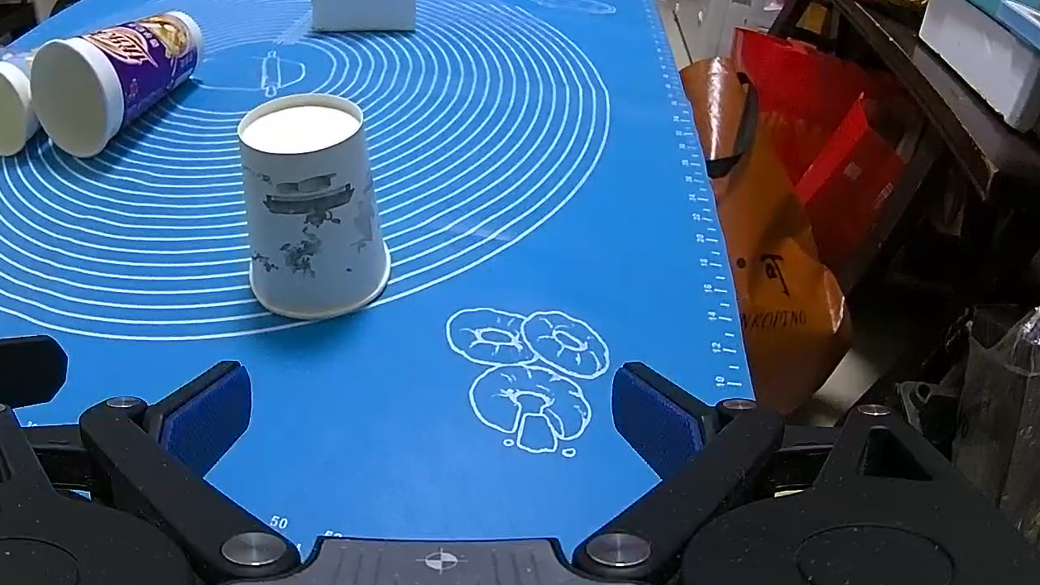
Prompt: Which side of the image would the white cup at column 320, row 260 move toward on its way to the orange bag at column 794, row 309, the left or the right?
(a) right
(b) left
Response: (a) right

Prompt: What horizontal direction, left or right, takes the white cup at column 320, row 260 to the blue-printed cup at column 91, row 84 in this picture?
(a) left
(b) right
Response: (a) left

Prompt: To place the orange bag at column 794, row 309 at the blue-printed cup at column 91, row 84, would a person move it down or up in the picture?
(a) up
(b) down
Response: (a) up

Prompt: can you tell me if the blue-printed cup at column 91, row 84 is down or up from the white cup at column 320, row 260 in the picture?
(a) down
(b) up
Response: (b) up

Prompt: Which way does the white cup at column 320, row 260 need to move relative to the camera to reach the orange bag at column 794, row 309, farther or closer?
(a) closer
(b) farther
Response: (b) farther

Prompt: Is the white cup at column 320, row 260 less than 4cm in width?
(a) Yes
(b) No
Response: (b) No

Prompt: In camera depth, does carrying the blue-printed cup at column 91, row 84 to the orange bag at column 794, row 309 take it farther from the lens or closer to the lens?
(a) farther
(b) closer
Response: (a) farther

